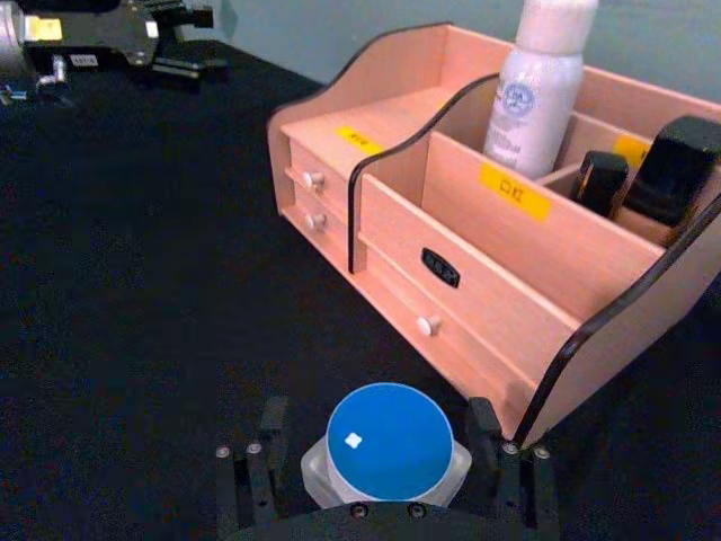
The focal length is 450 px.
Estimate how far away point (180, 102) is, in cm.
61.0
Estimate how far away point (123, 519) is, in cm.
21.3
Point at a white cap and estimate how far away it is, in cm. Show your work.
Location: (554, 27)
Edge pixels: (519, 27), (590, 27)
Size in the image = 590 - 519 = 71 px
True size: about 3.4 cm
Distance = focal length * true size / size in the image = 450 * 3.4 / 71 = 21.5 cm
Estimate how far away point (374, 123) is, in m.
0.358
